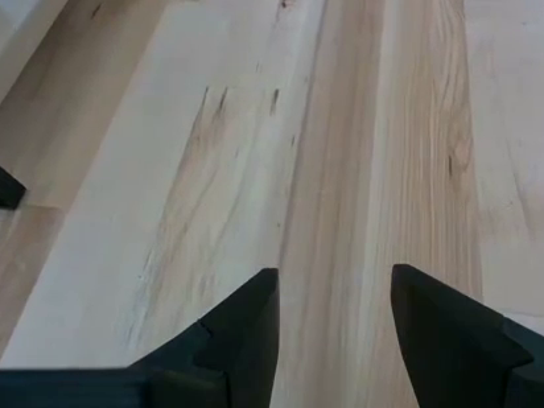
distance from camera to the spot at (x=244, y=238)? In m, please. No need to be exact. Number only.
Answer: 0.18
the depth at the spot at (x=66, y=287)? In m, please. No need to be exact. Number only.
Answer: 0.18
Measure the spot at (x=101, y=145) to the spot at (x=244, y=238), straight line. In m, please. No need to be exact. Number only.
Answer: 0.09
